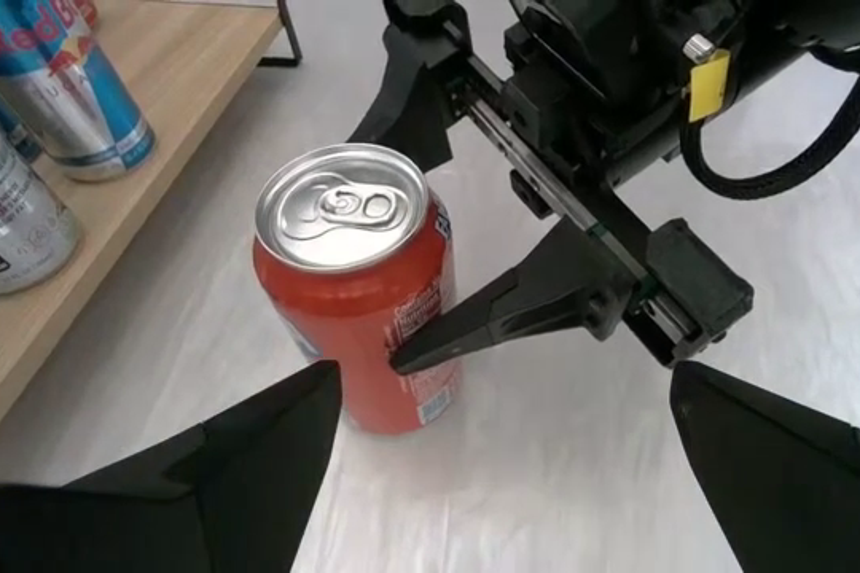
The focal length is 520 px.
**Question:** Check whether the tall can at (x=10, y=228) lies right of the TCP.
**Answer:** no

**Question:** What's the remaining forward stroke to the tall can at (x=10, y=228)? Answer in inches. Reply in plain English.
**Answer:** About 4.5 in, forward only.

